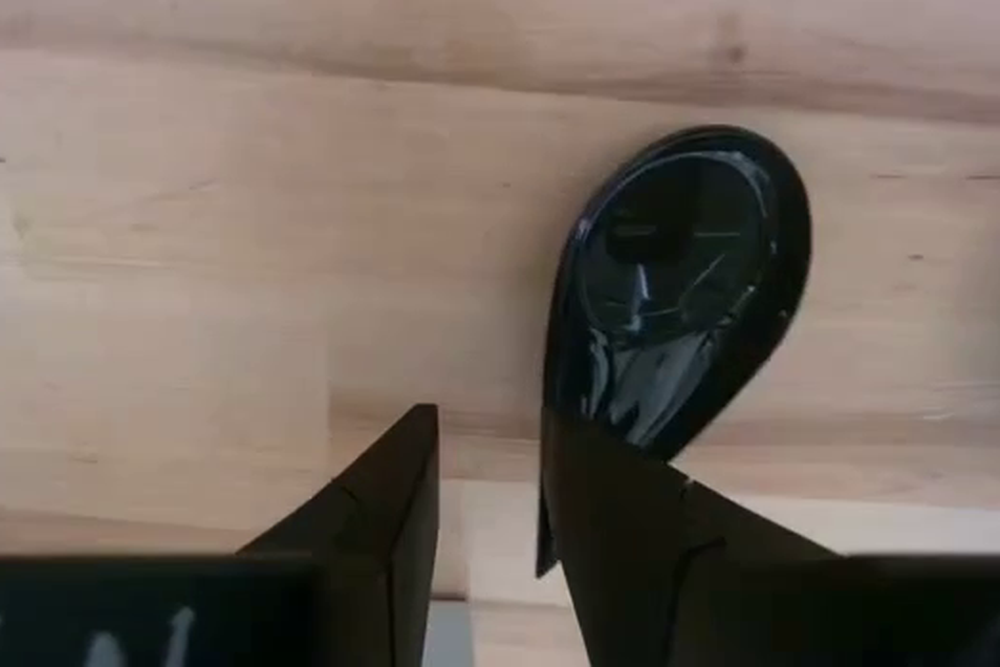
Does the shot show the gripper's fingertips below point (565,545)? No.
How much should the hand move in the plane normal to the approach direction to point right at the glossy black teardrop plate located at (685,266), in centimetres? In the gripper's frame, pointing the fingers straight at the glossy black teardrop plate located at (685,266) calls for a shift of 3 centimetres to the right and 3 centimetres up.
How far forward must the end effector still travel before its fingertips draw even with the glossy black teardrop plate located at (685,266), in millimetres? Projected onto the approach axis, the distance from the fingertips to the glossy black teardrop plate located at (685,266) comes to 12 millimetres.
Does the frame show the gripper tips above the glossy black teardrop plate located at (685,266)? No.
